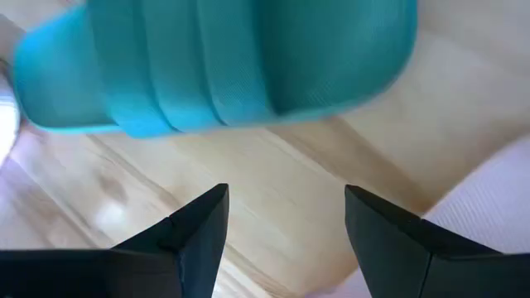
(1) How far must the end effector move forward until its tips are level with the pink slide at (489, 206)? [metres]
Solution: 0.008 meters
(2) I need the approach-axis distance from the fingertips to the green slide at (214, 57). [metres]
Solution: 0.025 meters
(3) Would the gripper have to move left or right to meet the green slide at (214, 57)?
Solution: left
(4) left or right of the gripper, the pink slide at (489, 206)?
Solution: right
